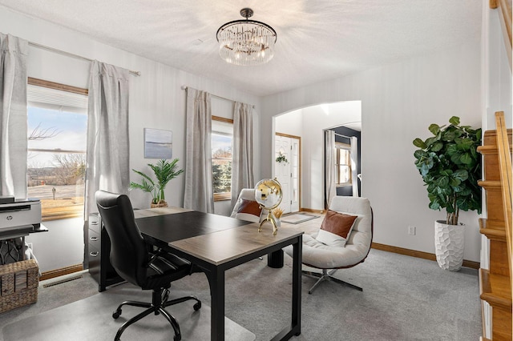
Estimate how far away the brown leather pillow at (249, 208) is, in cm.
379.7
